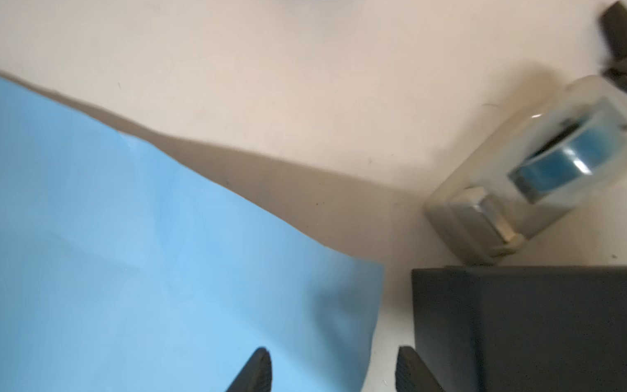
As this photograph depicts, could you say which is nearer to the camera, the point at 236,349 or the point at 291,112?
the point at 236,349

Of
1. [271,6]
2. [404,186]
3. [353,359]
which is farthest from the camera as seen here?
[271,6]

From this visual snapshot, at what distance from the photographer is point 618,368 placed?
0.318 ft

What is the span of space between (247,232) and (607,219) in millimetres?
253

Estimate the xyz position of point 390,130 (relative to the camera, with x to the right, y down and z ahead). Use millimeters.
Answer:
(56, -44, 197)

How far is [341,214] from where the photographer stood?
7.33 inches

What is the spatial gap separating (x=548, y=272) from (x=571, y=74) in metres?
0.188

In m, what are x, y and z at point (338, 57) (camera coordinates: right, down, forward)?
(0.020, -0.098, 0.209)

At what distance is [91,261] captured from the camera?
181 millimetres

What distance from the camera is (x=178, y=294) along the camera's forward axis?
0.176 metres

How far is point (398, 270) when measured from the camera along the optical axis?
17.8 centimetres

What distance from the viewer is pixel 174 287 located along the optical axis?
0.177 meters

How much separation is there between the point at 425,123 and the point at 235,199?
0.144m

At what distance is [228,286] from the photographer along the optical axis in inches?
6.96

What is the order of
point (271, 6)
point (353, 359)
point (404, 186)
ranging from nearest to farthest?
point (353, 359) < point (404, 186) < point (271, 6)

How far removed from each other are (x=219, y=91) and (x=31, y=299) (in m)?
0.166

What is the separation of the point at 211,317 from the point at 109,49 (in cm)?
19.2

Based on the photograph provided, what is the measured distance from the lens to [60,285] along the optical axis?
0.178 meters

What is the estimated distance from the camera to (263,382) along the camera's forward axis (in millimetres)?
84

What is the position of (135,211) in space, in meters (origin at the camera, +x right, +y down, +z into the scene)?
(-0.114, 0.010, 0.187)

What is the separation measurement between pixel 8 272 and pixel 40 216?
0.113 feet

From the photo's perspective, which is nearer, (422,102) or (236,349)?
(236,349)
